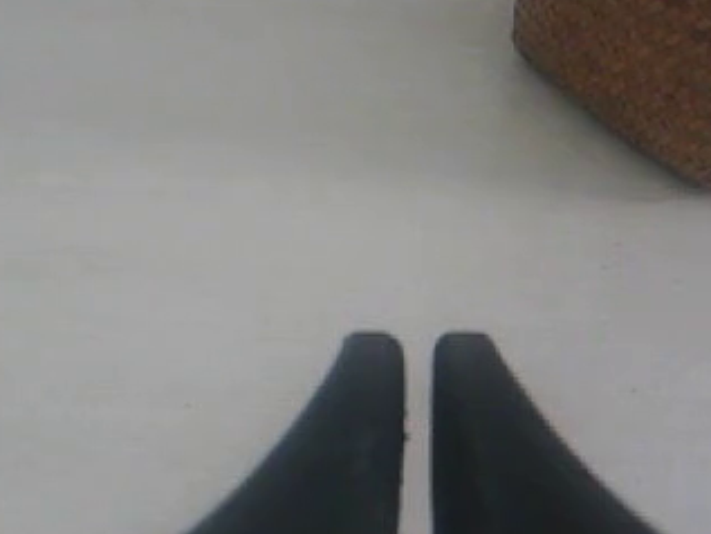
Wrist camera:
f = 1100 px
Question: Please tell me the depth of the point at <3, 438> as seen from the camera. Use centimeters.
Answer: 35.4

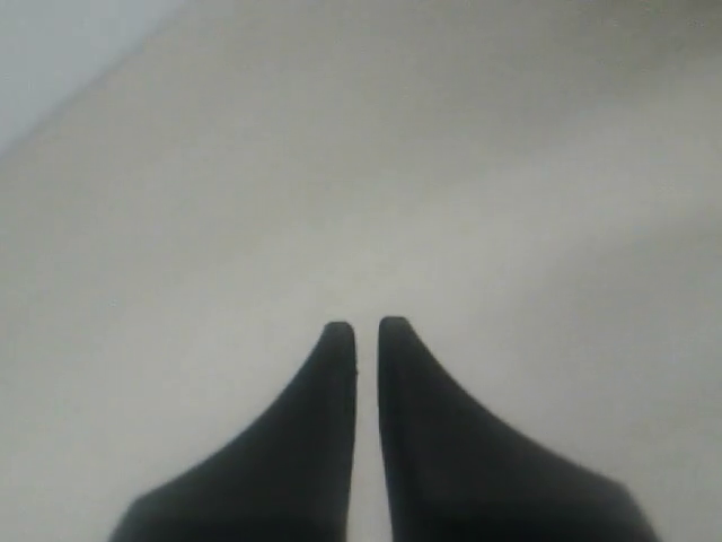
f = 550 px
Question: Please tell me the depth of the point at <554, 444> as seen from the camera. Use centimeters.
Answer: 22.1

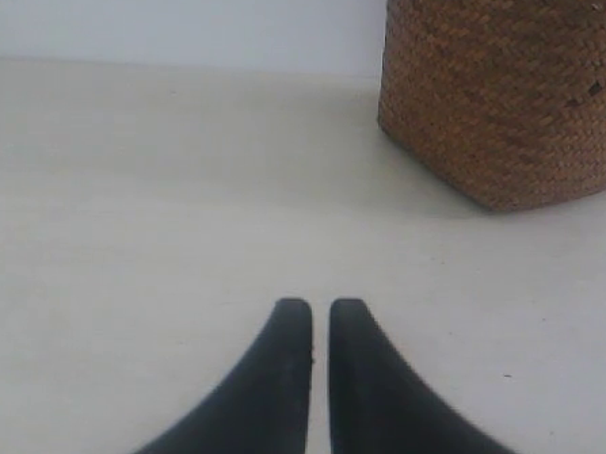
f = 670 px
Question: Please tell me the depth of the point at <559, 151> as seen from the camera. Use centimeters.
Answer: 45.0

